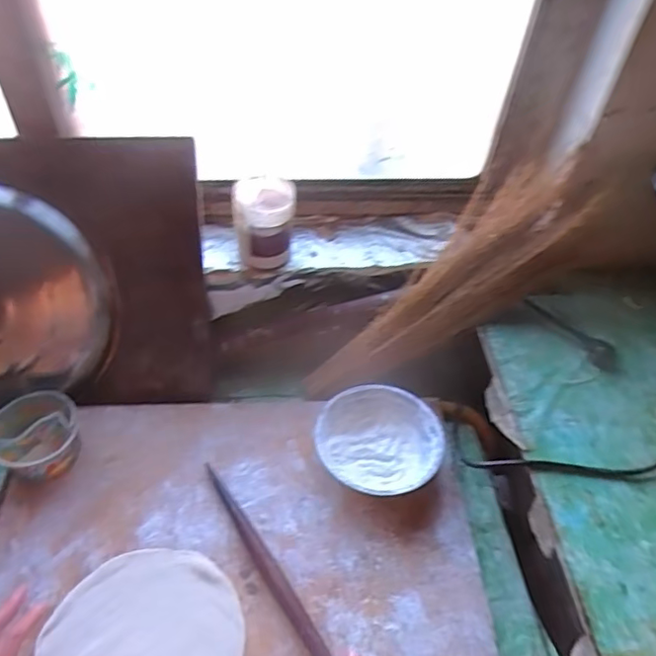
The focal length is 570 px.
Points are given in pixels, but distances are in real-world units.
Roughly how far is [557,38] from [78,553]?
869 millimetres

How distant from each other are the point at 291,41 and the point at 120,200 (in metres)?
0.33

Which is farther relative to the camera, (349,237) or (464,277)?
(349,237)

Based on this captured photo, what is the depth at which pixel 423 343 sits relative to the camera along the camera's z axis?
2.790 ft

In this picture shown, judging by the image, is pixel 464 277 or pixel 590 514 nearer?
pixel 590 514

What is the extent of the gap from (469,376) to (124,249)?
547 mm

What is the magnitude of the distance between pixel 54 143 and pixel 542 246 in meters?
0.67

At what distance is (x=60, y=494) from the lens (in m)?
0.73

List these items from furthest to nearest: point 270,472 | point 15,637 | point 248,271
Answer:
point 248,271 > point 270,472 > point 15,637

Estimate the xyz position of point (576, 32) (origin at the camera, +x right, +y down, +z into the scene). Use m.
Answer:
(0.310, -0.369, 0.710)

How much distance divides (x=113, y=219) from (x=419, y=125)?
0.46 meters

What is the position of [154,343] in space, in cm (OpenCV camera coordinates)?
(-25.8, 2.3, 84.5)

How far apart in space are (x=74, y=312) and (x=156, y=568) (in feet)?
1.46

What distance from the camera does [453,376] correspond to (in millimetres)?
869

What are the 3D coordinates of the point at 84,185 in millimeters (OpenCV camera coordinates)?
(-333, -195, 779)

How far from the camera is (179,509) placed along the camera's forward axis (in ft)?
2.38

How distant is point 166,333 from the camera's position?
2.762ft

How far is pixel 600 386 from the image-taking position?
758 millimetres

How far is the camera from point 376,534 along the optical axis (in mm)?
716

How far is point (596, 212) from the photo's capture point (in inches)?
29.86

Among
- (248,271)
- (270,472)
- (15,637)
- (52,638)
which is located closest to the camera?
(15,637)

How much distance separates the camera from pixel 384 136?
2.687ft
